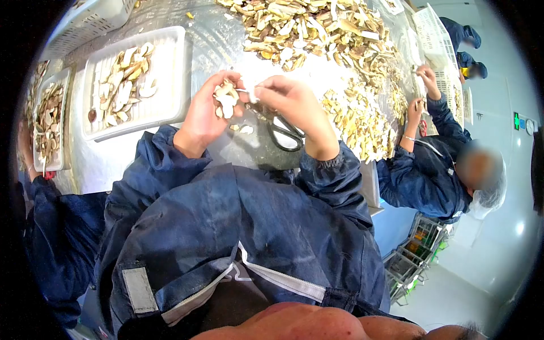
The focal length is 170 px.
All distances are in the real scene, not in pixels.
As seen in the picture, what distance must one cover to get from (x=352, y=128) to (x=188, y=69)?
0.45 m

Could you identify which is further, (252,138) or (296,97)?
(252,138)

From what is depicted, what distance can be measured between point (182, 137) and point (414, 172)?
751mm

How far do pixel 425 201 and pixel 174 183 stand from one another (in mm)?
767

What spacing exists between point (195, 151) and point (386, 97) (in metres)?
0.64

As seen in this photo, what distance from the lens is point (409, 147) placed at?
570 mm

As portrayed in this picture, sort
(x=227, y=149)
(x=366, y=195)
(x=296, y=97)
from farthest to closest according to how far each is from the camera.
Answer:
1. (x=366, y=195)
2. (x=227, y=149)
3. (x=296, y=97)

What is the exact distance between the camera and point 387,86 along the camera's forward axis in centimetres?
51.4

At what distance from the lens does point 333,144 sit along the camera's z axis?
28.3cm

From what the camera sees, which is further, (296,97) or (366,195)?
(366,195)

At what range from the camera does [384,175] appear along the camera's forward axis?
75.4 cm

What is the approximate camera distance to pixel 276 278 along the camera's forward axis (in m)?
0.14

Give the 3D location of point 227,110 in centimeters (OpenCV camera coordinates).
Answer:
(-9.8, -10.9, 29.1)

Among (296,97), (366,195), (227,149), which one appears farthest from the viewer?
(366,195)

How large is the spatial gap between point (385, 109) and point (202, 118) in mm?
592

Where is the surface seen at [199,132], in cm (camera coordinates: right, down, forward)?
(-13.3, -6.2, 25.4)

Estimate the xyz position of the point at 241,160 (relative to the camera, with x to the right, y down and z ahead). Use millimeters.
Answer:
(-88, -22, 370)

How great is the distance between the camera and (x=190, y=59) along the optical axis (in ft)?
0.88

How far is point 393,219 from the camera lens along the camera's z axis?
2278 millimetres

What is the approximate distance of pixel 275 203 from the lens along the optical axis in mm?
199

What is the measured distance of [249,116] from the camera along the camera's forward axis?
351 millimetres

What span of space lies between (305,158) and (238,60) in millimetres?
255
